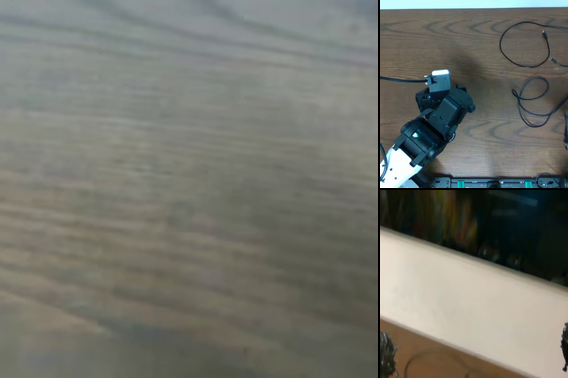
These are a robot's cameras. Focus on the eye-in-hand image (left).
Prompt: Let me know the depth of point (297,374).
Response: around 356 millimeters

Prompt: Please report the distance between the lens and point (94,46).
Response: around 491 millimeters

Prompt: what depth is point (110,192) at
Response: around 422 millimeters

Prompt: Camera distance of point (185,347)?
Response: around 366 millimeters

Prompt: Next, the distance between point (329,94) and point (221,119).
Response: around 68 millimeters

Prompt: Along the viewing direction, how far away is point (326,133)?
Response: around 444 millimeters

